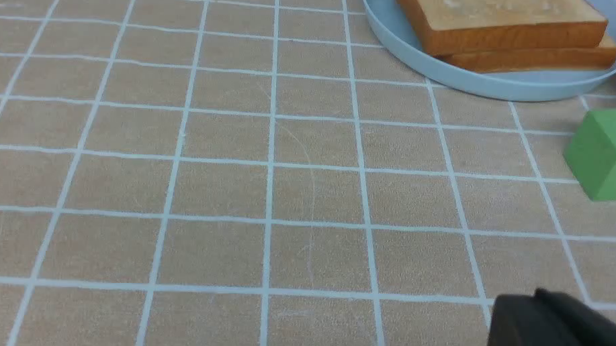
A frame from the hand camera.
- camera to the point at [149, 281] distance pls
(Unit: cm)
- Around 26.0 centimeters
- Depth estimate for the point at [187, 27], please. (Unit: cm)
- Around 40.3 centimeters
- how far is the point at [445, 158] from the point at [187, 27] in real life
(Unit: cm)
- Around 19.1 centimeters
